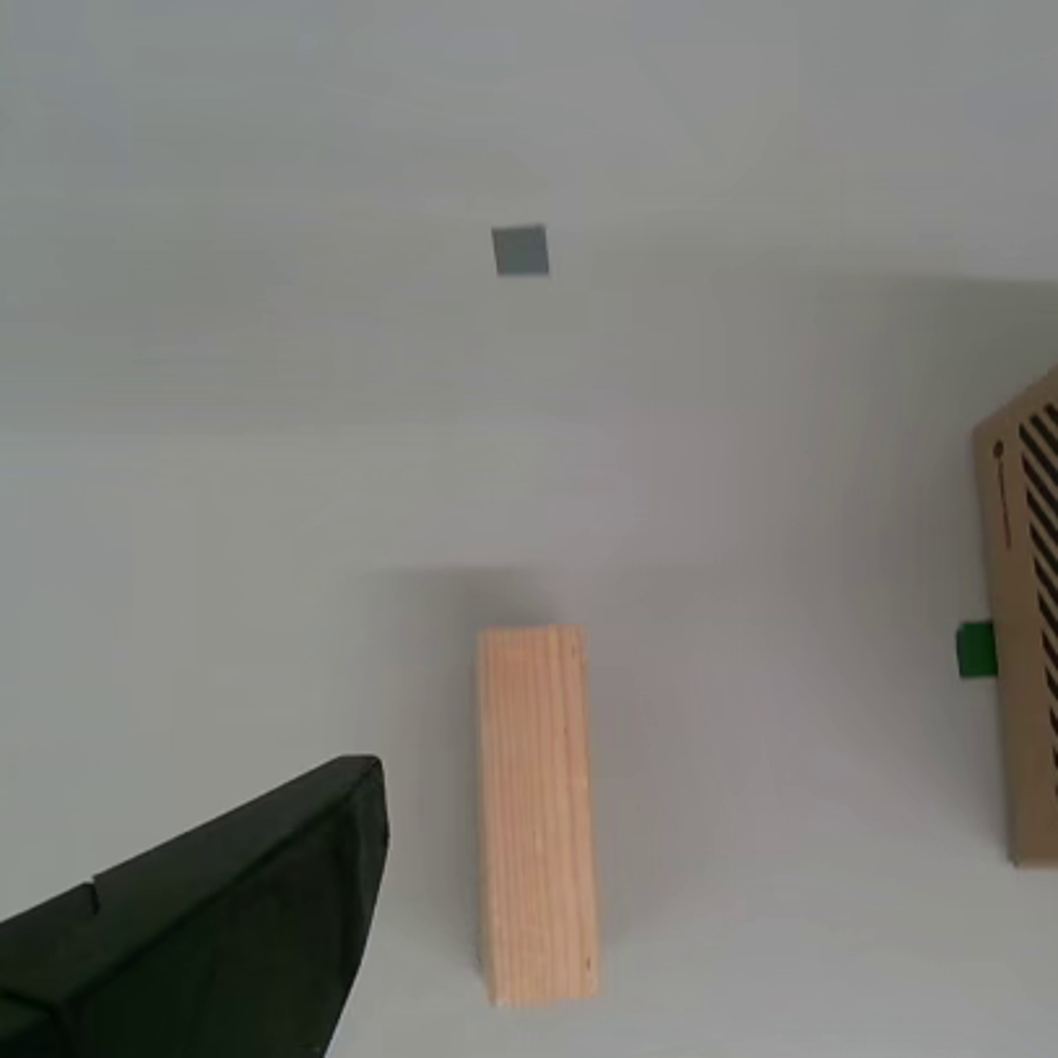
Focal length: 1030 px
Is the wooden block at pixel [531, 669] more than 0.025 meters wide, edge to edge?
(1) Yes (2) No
1
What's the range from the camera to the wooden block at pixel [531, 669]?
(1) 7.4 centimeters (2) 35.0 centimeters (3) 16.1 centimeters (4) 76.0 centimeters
2
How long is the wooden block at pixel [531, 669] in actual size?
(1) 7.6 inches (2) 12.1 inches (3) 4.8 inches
3
